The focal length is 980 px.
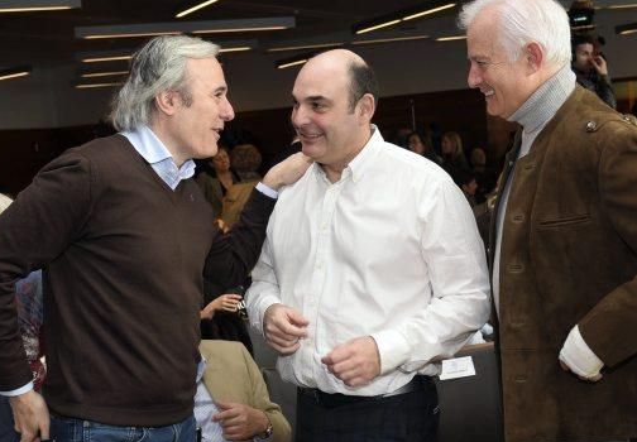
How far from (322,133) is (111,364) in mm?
690

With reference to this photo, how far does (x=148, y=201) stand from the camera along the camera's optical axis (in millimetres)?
1983

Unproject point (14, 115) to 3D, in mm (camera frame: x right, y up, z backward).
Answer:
(-5783, 2008, -18505)

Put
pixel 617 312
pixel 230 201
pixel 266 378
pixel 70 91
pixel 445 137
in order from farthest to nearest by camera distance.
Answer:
pixel 70 91 > pixel 445 137 > pixel 230 201 > pixel 266 378 > pixel 617 312

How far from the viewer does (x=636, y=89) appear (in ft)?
51.1

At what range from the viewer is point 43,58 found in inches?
660

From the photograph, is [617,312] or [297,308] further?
[297,308]

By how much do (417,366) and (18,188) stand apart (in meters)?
17.2

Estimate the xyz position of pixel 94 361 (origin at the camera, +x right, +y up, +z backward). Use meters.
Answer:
(-0.44, -0.28, -1.93)

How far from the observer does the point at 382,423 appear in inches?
86.7

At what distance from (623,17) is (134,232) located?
46.8 ft

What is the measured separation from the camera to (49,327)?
2.00m

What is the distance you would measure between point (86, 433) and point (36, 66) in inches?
681

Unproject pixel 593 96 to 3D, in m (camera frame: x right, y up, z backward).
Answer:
(0.55, 0.25, -1.97)

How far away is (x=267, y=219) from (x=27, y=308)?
71cm

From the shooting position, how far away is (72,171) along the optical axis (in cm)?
190

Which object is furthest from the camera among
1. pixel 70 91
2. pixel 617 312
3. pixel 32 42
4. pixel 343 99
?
pixel 70 91

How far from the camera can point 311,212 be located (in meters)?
2.30

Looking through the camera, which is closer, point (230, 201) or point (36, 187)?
point (36, 187)

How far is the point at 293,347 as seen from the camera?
2.17 meters

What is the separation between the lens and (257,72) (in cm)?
1796

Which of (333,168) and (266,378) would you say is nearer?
(333,168)

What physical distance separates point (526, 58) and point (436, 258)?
48cm
